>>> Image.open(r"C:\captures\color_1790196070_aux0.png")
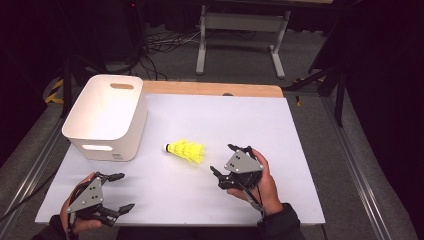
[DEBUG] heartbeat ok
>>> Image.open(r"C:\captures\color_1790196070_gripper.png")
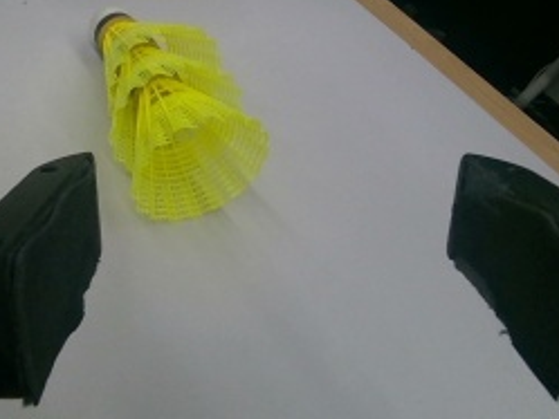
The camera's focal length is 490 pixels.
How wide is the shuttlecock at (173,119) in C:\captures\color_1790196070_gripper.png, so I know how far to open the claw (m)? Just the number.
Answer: 0.062
